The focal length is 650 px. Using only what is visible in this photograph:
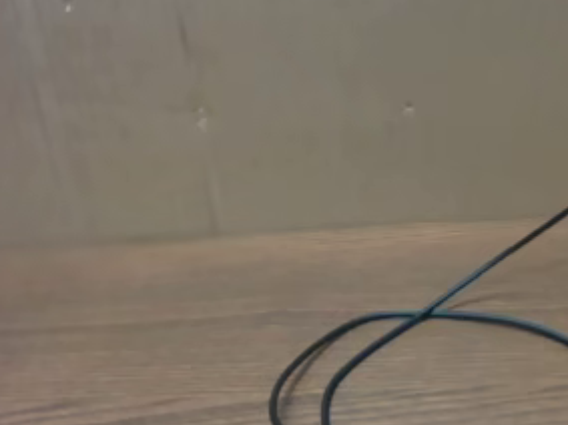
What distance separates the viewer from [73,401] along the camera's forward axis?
0.44m

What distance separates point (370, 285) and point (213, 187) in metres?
0.20

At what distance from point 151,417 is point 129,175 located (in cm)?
30.4

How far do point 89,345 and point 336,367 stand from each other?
0.19m

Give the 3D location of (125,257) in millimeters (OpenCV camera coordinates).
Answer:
(-146, 44, 640)

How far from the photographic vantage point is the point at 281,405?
399mm

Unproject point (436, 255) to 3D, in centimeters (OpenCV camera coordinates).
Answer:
(13.4, 3.8, 55.6)

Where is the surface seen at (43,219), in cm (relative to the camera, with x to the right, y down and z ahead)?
(-23.5, 0.8, 68.8)

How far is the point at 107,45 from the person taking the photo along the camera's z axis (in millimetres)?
614

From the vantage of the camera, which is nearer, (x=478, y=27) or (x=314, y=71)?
(x=478, y=27)

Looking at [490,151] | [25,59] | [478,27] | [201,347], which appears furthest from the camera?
[25,59]

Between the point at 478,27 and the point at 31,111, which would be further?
the point at 31,111

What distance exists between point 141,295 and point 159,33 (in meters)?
0.23

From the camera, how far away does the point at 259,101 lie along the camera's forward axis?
611mm

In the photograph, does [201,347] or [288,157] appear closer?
[201,347]

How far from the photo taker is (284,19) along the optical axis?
0.58m

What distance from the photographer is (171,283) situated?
0.58 meters

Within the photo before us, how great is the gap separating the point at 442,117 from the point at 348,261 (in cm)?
15.9

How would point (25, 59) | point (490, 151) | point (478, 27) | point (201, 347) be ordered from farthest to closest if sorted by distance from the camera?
point (25, 59), point (490, 151), point (478, 27), point (201, 347)

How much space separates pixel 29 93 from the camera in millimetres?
642

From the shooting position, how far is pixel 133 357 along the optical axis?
47.4 cm

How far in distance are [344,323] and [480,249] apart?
161mm

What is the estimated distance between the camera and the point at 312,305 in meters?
0.51
